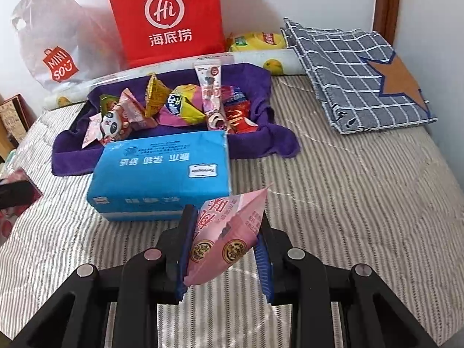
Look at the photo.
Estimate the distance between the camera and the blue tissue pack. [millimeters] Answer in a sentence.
Looking through the camera, the blue tissue pack is about 218 mm away.
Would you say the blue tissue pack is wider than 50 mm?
yes
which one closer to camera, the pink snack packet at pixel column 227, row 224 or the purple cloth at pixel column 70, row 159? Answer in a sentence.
Between the pink snack packet at pixel column 227, row 224 and the purple cloth at pixel column 70, row 159, the one closer to the camera is the pink snack packet.
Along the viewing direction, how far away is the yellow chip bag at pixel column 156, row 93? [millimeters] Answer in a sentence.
The camera sees the yellow chip bag at pixel column 156, row 93 at a depth of 345 mm.
